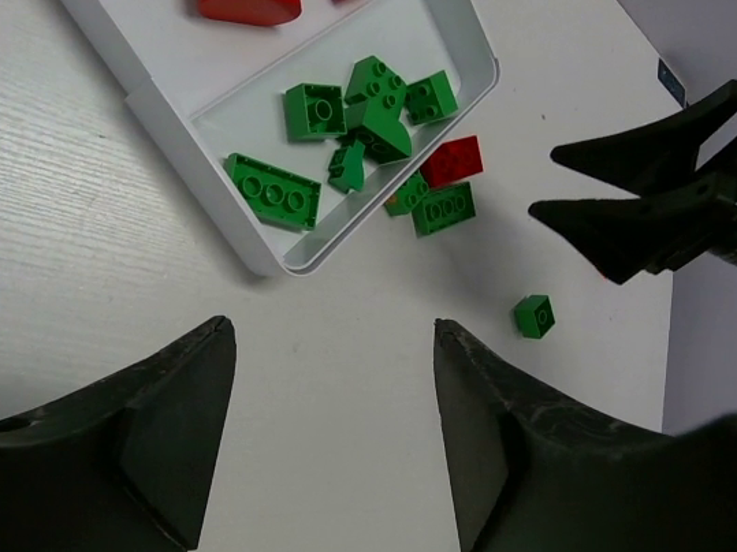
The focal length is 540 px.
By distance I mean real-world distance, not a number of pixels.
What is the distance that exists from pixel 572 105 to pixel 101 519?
0.633m

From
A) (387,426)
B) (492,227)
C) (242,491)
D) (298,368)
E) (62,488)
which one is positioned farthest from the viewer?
(492,227)

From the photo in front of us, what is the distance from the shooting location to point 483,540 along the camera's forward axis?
93 millimetres

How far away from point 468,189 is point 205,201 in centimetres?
24.1

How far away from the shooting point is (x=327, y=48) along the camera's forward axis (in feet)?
1.208

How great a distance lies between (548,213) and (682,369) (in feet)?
1.952

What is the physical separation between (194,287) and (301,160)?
0.361 ft

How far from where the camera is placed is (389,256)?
0.415 meters

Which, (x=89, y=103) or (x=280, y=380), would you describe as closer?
(x=89, y=103)

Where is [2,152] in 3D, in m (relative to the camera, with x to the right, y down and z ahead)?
(-0.174, -0.059, 0.246)

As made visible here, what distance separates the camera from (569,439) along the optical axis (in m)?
0.067

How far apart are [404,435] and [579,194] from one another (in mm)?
355

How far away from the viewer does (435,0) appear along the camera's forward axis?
0.429 meters

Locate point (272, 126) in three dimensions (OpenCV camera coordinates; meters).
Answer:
(-0.061, -0.095, 0.339)

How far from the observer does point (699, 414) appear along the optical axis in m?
0.784

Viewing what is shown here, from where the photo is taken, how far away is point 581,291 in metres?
0.617

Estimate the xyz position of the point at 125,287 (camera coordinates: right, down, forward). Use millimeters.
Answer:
(-131, 6, 285)

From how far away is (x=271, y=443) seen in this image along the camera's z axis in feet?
1.135

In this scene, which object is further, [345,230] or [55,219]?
[345,230]

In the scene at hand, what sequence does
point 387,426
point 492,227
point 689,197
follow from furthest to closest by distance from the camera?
point 492,227
point 387,426
point 689,197

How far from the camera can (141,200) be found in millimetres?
290

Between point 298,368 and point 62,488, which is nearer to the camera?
point 62,488

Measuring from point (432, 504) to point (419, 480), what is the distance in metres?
0.030
